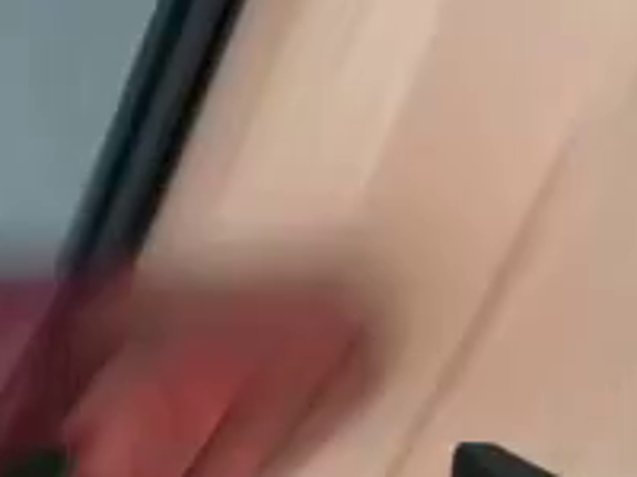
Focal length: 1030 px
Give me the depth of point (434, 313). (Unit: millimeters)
Depth: 316 millimetres.
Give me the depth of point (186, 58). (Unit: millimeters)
Depth: 328 millimetres.
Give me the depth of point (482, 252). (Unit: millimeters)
Depth: 309 millimetres.
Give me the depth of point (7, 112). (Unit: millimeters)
Depth: 1438 millimetres.
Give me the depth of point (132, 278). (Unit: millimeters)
Depth: 354 millimetres.
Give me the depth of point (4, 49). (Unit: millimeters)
Depth: 1431 millimetres.
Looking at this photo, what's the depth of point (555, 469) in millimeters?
Looks like 305 millimetres.
